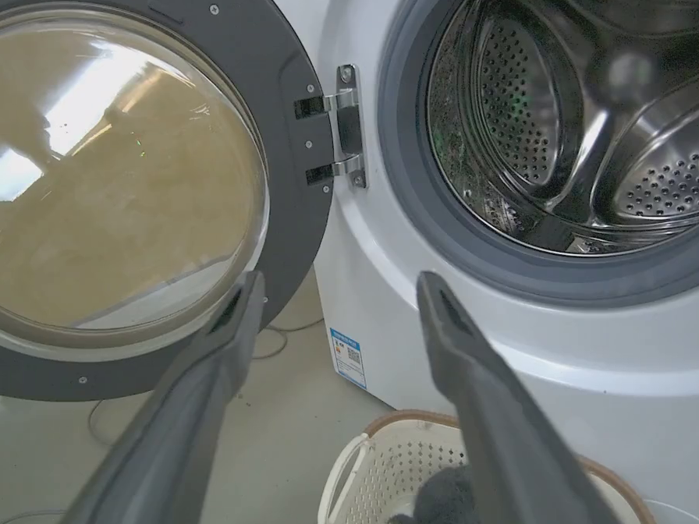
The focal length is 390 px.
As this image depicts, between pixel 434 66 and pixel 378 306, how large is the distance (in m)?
0.301

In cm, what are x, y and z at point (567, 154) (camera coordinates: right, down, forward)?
(36.3, -18.0, 64.1)

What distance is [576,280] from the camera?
1.168 feet

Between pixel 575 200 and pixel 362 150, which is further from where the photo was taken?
pixel 575 200

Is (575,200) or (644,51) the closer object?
(644,51)

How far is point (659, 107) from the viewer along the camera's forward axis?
541mm

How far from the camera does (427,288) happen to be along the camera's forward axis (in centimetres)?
10.1

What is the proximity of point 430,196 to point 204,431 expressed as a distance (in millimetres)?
411

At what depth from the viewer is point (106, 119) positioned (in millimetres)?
284

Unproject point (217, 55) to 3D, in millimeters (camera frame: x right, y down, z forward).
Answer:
(-118, -184, 332)

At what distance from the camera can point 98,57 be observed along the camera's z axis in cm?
27.2

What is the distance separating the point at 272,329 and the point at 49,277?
609 mm

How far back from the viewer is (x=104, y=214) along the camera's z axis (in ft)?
0.992

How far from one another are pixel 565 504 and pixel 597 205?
2.346ft

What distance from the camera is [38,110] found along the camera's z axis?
0.266 meters

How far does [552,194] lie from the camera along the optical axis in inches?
26.91

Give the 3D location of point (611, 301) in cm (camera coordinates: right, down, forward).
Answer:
(22.9, 3.5, 33.7)

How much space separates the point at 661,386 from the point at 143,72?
497 millimetres

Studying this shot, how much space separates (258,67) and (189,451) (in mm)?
365

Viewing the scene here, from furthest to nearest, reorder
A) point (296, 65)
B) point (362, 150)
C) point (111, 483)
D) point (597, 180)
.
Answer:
point (597, 180)
point (362, 150)
point (296, 65)
point (111, 483)

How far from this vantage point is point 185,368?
7.6 cm

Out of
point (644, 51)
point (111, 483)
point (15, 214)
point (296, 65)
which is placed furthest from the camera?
point (644, 51)

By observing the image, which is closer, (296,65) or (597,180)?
(296,65)
